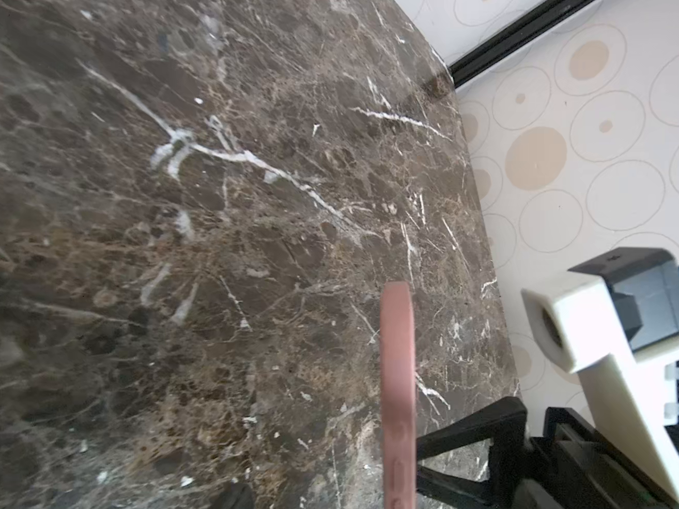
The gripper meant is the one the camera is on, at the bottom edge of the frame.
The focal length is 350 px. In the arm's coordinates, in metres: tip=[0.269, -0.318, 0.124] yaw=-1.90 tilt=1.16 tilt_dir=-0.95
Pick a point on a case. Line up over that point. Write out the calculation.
Case: at (398, 397)
Going straight down, the gripper lands at: (173, 486)
Offset right in the image ≈ 0.008 m
Offset up in the image ≈ 0.027 m
Image right, in the arm's axes = (cos(yaw), sin(yaw)) = (cos(-1.90), sin(-1.90)) = (-0.323, -0.946)
Image up, in the arm's axes = (-sin(yaw), cos(yaw)) = (0.946, -0.323)
Move = offset right × image right + offset up × image up = 0.008 × (-0.323, -0.946) + 0.027 × (0.946, -0.323) = (0.023, -0.016) m
New position = tip + move = (0.269, -0.318) + (0.023, -0.016) = (0.292, -0.334) m
Length of the move = √(0.023² + (-0.016)²) = 0.028 m
Lined up before moving (within 0.02 m)? 0.028 ≥ 0.02, so no
